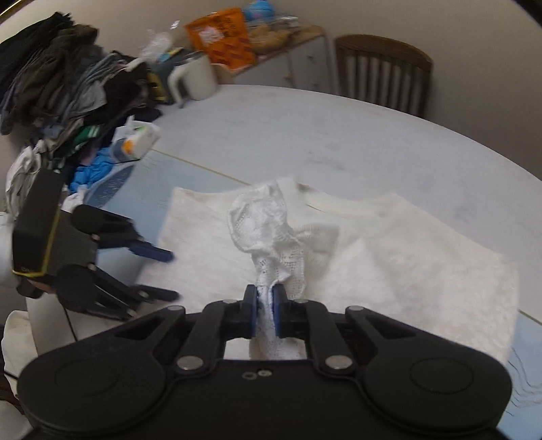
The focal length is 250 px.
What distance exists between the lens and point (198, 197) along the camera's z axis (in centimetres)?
31.9

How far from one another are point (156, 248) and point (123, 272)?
69 mm

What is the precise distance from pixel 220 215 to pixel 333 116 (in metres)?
0.232

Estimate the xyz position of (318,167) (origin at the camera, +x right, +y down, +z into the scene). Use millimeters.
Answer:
(66, -82, 305)

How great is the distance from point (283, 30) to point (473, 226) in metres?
0.881

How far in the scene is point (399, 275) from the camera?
0.216 m

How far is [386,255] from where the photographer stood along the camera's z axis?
0.229 metres

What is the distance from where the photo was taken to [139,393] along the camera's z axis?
1.62 inches

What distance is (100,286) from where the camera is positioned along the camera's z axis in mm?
193

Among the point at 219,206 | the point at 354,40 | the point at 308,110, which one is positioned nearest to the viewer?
the point at 219,206

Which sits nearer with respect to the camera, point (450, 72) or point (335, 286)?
point (335, 286)

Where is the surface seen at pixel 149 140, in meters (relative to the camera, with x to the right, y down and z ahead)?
(-0.212, -0.172, 0.418)

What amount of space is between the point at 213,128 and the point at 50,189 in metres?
0.288

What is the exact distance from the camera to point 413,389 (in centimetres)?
4.1

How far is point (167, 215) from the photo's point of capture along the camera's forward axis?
1.035ft

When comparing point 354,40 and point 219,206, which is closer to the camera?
point 219,206

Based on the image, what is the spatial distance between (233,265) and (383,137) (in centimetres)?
26.5

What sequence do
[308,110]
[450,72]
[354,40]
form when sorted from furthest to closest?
[354,40] → [450,72] → [308,110]

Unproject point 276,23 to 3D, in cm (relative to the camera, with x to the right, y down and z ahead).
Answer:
(4.1, -73.5, 66.5)

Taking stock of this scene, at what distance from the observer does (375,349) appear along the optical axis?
0.203ft

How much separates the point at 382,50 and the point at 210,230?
101.2 centimetres

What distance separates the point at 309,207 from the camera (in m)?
0.276

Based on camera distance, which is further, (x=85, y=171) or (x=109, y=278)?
(x=85, y=171)
